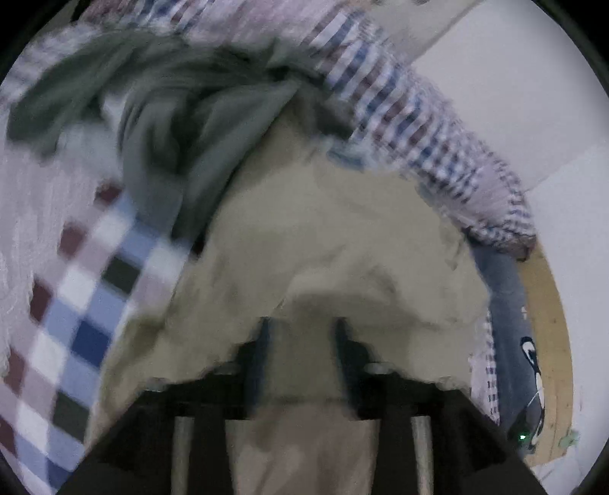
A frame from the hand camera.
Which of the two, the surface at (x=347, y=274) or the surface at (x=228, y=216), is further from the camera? surface at (x=347, y=274)
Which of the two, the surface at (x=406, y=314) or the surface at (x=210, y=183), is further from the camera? surface at (x=406, y=314)
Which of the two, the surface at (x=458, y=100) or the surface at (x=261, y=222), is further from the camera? surface at (x=458, y=100)
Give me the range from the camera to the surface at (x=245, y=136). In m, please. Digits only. 0.13
